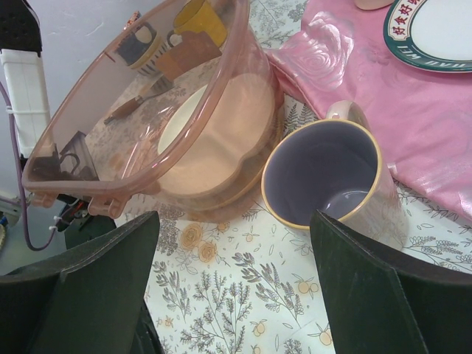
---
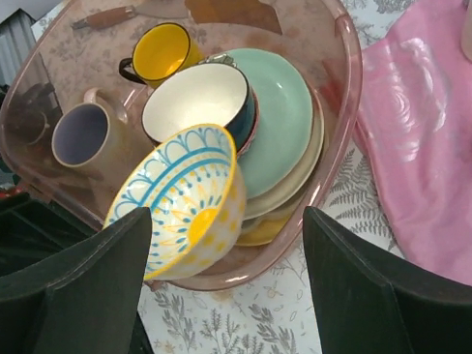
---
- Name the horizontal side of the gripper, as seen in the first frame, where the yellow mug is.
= left
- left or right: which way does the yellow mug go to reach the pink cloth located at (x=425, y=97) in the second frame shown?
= right
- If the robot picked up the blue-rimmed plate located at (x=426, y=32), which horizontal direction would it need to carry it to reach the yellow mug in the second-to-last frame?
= left
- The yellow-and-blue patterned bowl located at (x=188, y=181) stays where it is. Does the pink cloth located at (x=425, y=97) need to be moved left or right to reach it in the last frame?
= left
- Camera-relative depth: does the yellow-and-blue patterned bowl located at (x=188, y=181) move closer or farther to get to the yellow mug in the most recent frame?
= farther
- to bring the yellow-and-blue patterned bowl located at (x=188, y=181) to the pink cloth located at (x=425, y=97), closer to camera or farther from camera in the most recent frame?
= farther
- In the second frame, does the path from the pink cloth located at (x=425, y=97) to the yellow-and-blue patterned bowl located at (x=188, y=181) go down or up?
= down
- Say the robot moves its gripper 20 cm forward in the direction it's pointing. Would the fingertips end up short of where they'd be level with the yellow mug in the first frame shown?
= Yes
